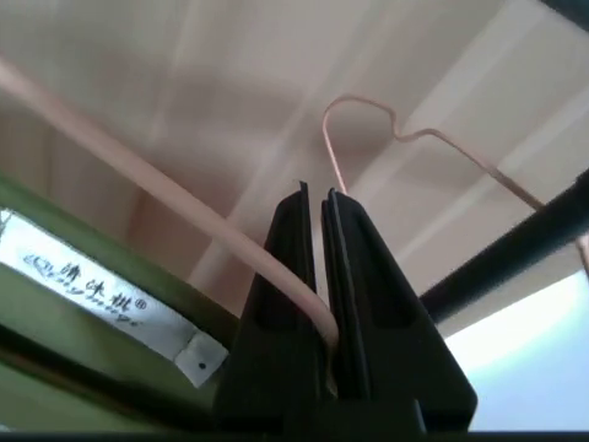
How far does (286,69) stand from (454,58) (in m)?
0.18

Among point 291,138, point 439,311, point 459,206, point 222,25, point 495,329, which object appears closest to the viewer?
point 439,311

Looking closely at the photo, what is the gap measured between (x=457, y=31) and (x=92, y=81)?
1.210ft

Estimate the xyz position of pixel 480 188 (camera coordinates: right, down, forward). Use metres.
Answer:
(0.309, -0.054, 0.661)

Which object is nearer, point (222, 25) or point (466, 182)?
point (222, 25)

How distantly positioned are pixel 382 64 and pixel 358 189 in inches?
8.23

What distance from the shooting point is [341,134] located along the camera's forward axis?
0.50m

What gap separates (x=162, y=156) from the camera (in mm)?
487

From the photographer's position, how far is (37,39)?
34.9 cm

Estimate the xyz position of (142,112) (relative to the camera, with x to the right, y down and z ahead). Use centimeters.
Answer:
(-16.4, -11.8, 43.0)

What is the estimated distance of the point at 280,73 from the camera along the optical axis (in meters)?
0.41

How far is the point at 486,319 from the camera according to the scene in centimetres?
95.2

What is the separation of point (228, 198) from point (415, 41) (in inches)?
12.37

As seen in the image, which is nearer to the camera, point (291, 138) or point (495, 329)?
point (291, 138)

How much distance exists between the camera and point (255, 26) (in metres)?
0.37

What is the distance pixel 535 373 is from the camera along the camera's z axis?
34.58 inches

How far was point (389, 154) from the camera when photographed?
54.3 centimetres

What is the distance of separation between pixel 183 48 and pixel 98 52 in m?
0.08

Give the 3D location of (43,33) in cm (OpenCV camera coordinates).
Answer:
(-22.2, -16.6, 34.6)

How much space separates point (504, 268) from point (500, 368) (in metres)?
0.91

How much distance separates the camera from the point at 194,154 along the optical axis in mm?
492

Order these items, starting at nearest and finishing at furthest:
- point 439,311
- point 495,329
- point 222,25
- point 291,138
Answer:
point 439,311 → point 222,25 → point 291,138 → point 495,329
